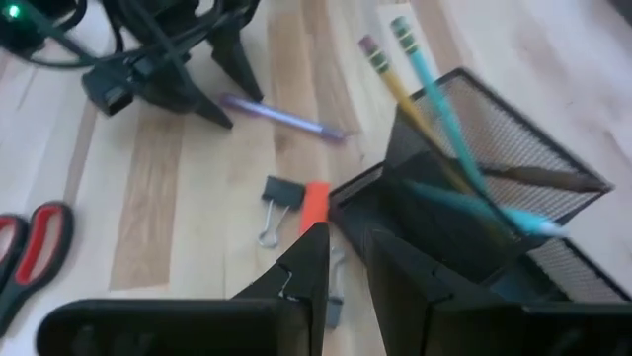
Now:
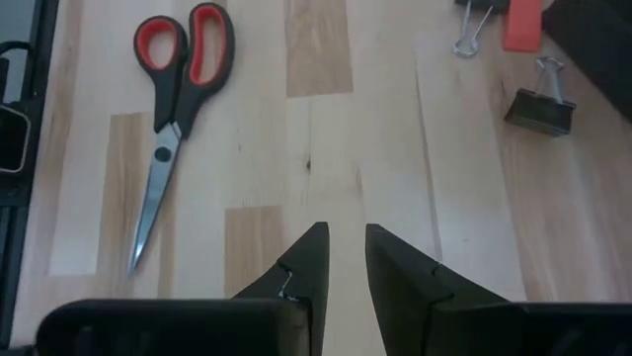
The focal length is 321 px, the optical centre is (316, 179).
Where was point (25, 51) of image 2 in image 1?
out of view
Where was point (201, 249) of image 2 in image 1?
out of view
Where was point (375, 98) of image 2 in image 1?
[186, 289]
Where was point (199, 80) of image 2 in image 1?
[29, 276]
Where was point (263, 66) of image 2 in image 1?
[93, 258]
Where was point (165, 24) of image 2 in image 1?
[9, 220]
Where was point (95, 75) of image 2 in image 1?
out of view
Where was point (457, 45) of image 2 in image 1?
[262, 237]
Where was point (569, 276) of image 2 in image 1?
out of view
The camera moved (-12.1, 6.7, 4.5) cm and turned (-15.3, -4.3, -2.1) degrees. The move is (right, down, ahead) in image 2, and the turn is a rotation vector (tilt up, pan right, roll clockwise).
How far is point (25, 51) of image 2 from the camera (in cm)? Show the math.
In image 1: out of view, so can't triangulate
Estimated depth ≈ 24.8 cm
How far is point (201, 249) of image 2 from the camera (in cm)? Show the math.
In image 1: out of view, so can't triangulate
Estimated depth ≈ 20.3 cm
